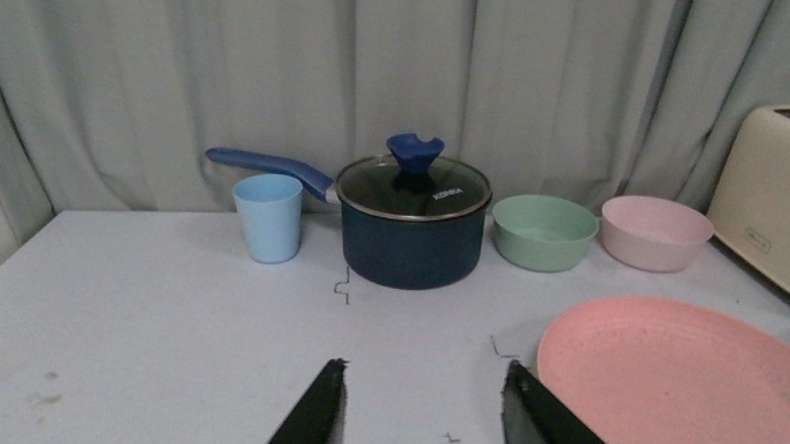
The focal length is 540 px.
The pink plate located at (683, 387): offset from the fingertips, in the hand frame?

right by 25.5 cm; down by 24.8 cm; forward by 24.6 cm

